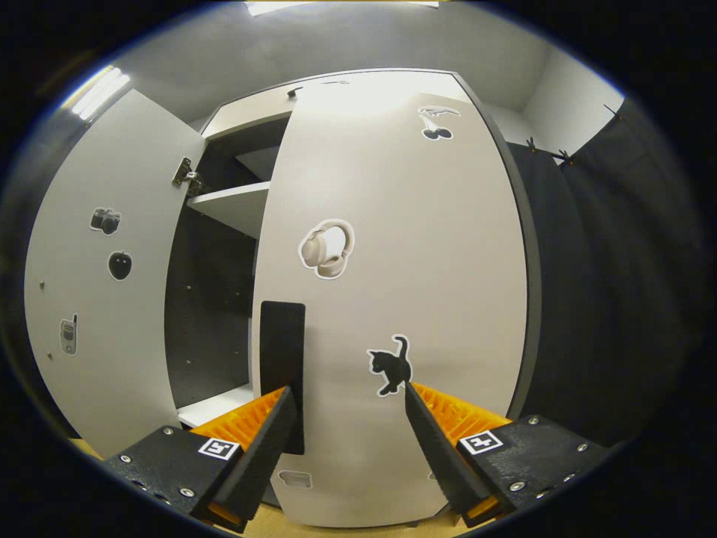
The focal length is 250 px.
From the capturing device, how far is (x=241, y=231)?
503 millimetres

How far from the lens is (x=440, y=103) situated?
0.811 ft

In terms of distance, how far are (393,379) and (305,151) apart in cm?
29.5

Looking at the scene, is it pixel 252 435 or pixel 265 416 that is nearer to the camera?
pixel 252 435

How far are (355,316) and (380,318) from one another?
2.2cm

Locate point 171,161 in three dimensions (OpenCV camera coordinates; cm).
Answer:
(-30.5, -20.7, 26.3)

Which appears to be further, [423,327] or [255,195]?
[255,195]

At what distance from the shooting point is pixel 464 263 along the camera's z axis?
198 millimetres

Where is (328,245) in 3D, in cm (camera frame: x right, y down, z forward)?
(-2.7, -2.5, 22.0)

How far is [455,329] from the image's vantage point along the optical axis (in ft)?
0.62

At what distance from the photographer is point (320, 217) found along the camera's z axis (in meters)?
0.23

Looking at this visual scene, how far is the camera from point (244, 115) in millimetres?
322

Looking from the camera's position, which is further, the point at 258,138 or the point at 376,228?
the point at 258,138

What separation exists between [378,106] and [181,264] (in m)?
0.42

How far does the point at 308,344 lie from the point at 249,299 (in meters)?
0.42

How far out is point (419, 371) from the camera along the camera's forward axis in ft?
0.61

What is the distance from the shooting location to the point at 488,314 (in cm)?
18.5

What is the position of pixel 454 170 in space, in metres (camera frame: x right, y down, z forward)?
(0.103, -0.118, 0.219)

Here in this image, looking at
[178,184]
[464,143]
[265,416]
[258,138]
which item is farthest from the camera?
[258,138]

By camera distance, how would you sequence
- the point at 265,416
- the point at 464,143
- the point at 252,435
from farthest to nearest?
the point at 464,143, the point at 265,416, the point at 252,435

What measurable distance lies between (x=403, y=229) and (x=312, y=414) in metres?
0.22

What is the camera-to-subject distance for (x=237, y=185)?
0.46m

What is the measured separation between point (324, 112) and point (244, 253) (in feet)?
1.33
